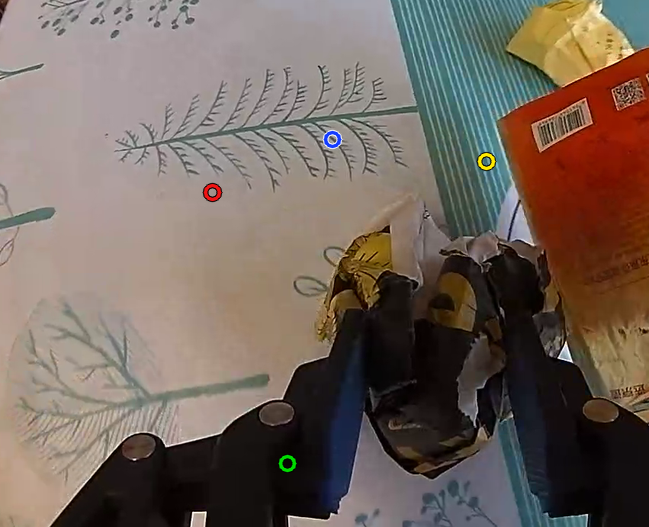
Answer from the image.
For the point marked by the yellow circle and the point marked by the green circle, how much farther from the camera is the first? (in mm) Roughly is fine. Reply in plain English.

The gap is 137 mm.

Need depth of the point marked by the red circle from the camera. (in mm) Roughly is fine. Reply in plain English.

205 mm or so.

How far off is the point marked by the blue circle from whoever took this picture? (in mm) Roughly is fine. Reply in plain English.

Its depth is about 214 mm.

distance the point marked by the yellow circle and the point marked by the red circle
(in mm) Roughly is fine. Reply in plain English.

About 131 mm apart.

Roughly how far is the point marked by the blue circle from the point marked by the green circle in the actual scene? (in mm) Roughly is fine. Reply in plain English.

Straight line: 165 mm.

